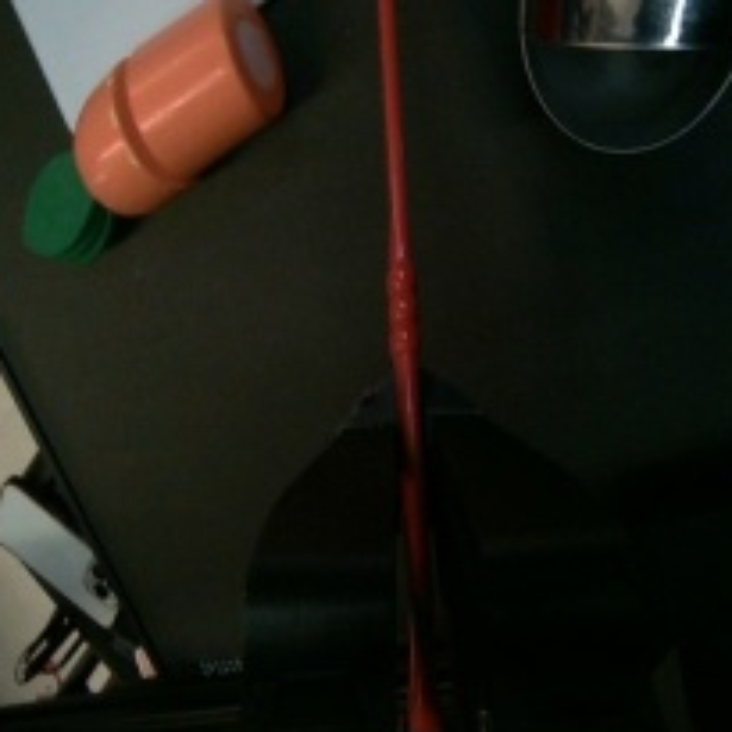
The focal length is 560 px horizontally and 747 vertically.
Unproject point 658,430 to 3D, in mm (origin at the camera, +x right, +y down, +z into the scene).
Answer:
(106, 17, 199)

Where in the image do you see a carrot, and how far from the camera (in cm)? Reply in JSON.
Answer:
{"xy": [173, 98], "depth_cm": 17.2}

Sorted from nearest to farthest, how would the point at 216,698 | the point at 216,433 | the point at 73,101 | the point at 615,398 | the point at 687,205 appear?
the point at 687,205 < the point at 615,398 < the point at 73,101 < the point at 216,433 < the point at 216,698

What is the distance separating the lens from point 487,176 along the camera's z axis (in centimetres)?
18.7

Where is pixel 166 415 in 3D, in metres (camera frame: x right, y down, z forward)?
(-0.096, 0.018, 0.273)

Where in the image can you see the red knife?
(398, 205)

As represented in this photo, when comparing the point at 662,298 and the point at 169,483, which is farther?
the point at 169,483

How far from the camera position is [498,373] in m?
0.211

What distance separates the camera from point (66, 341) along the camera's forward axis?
0.277 meters

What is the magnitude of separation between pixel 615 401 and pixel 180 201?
179mm

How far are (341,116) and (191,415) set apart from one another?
0.436 ft

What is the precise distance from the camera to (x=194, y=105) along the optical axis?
0.564ft

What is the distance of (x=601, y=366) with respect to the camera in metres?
0.197

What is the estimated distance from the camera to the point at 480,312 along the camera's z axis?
205mm

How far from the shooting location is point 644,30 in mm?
122

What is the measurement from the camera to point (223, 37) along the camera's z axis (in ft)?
0.536

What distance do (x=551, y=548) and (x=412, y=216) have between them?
139 millimetres

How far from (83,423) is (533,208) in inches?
9.35

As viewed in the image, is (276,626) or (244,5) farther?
(244,5)
